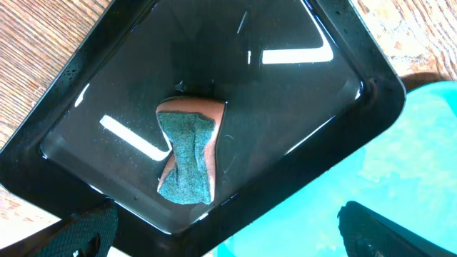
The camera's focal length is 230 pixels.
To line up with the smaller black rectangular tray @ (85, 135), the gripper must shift left.
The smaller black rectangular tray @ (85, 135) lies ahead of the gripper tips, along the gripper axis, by 4.5 inches.
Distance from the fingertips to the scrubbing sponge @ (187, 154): 3.8 inches.
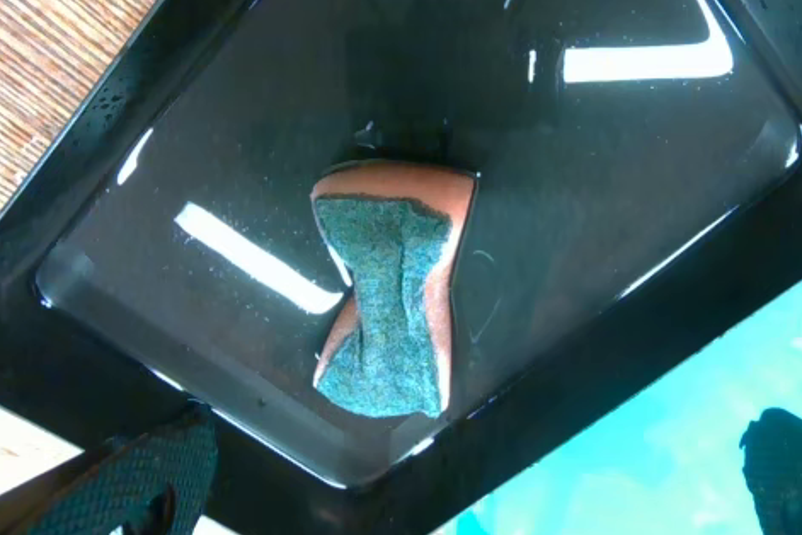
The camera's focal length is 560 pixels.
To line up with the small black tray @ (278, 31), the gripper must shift left.
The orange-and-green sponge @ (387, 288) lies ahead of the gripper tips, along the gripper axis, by 3.4 inches.
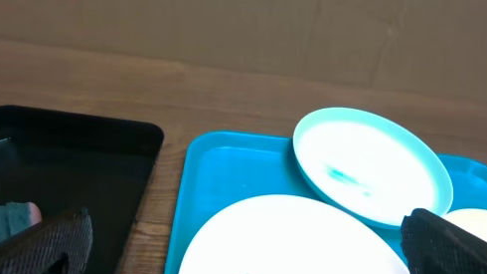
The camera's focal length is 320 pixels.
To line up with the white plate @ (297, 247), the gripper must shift right.
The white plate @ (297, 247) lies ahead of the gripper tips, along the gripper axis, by 5.3 inches.
